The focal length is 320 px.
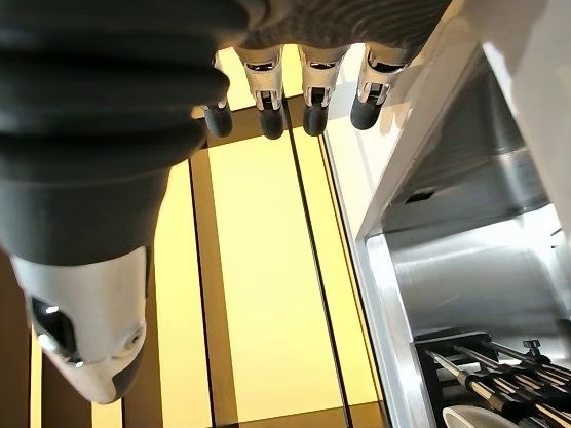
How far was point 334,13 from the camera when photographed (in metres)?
0.080

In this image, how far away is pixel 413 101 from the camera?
0.160 metres

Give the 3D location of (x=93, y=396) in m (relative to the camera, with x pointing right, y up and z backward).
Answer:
(-0.046, -0.044, -0.075)

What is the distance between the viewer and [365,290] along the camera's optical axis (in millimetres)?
532

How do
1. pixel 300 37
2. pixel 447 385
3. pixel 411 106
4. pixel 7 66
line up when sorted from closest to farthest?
pixel 7 66 → pixel 300 37 → pixel 411 106 → pixel 447 385

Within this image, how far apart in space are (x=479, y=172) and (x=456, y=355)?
247 mm

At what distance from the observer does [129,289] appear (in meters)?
0.067

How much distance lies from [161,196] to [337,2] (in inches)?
2.32

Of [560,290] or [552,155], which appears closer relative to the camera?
[552,155]

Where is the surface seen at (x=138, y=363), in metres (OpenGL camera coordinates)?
(-0.036, -0.037, -0.077)

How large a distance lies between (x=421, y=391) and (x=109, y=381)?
0.465 m

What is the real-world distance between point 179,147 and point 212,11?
0.91 inches

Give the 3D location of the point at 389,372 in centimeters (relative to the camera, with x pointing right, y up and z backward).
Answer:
(15.5, -23.7, -48.4)

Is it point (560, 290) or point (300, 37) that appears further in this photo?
point (560, 290)

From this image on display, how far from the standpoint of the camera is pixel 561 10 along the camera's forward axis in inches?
2.82

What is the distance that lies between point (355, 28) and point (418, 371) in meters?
0.459

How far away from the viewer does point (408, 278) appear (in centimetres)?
52.4

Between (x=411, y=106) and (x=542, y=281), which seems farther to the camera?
(x=542, y=281)

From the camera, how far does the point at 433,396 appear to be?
1.342 ft

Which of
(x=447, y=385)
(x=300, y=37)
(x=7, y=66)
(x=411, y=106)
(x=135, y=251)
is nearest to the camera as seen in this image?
(x=7, y=66)

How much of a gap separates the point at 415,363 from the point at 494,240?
232 mm

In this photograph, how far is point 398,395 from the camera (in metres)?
0.466

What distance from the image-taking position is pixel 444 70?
0.438 feet
